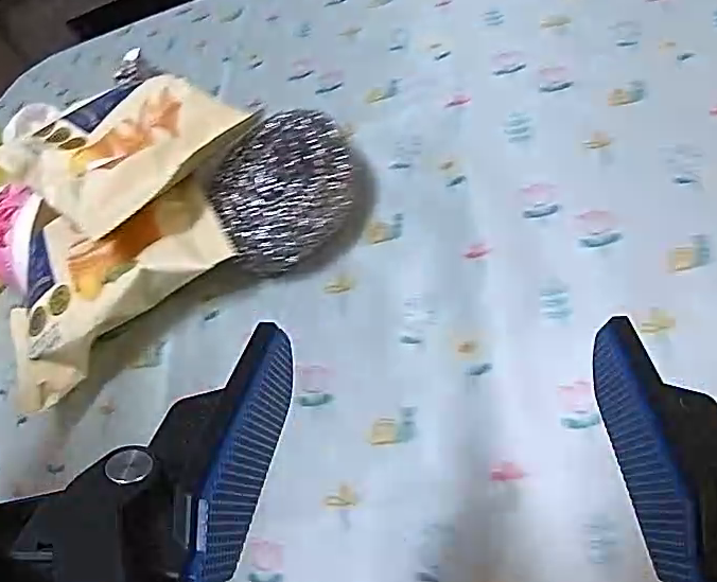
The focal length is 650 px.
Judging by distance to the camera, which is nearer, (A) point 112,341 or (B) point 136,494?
(B) point 136,494

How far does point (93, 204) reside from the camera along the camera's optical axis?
11.10 inches

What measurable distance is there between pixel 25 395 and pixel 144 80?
0.614 feet

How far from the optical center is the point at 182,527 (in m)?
0.080

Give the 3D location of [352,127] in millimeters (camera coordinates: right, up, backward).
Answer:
(-4, 90, -355)

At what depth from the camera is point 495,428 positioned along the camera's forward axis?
239mm

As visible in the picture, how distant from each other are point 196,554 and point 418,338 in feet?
0.656

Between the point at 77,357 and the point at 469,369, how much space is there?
18.6cm

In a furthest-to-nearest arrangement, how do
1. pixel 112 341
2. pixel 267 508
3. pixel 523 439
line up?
pixel 112 341 > pixel 267 508 > pixel 523 439

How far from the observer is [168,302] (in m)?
0.337

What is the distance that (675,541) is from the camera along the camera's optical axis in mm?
75

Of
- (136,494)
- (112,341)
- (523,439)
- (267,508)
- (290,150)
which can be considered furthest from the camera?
(112,341)

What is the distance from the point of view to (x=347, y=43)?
401 mm

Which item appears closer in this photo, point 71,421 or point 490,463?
point 490,463

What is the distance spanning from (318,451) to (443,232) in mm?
112

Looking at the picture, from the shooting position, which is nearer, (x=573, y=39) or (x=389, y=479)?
(x=389, y=479)

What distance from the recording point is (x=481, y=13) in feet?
1.209

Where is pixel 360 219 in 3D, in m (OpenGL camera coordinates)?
(0.001, 0.034, -0.318)

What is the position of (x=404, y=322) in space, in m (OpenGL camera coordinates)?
(0.019, -0.014, -0.278)

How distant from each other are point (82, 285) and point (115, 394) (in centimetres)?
6.0

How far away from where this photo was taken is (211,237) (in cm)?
30.1

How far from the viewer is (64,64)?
1.880ft

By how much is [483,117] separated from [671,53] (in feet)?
0.351
